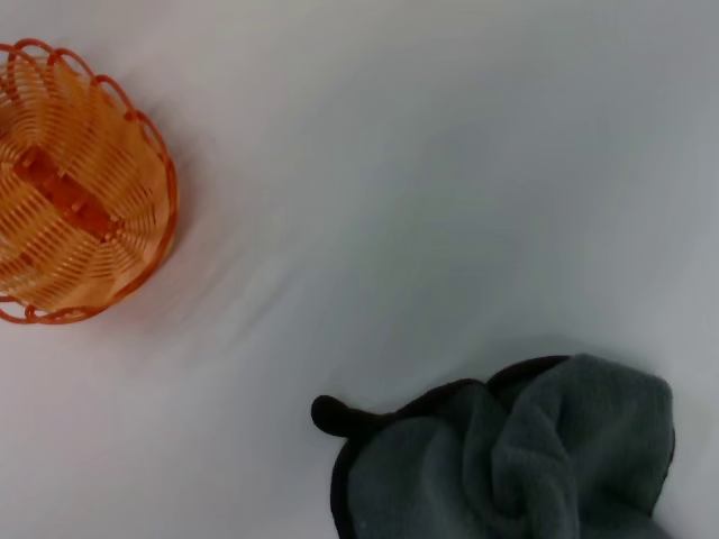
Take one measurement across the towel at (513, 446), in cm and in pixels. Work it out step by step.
True size ≈ 14.2 cm
Edge pixels: (344, 446), (673, 446)
Apparent size = 673 - 344 = 329 px
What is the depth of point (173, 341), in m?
0.333
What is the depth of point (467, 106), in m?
0.330
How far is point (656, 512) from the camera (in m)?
0.318
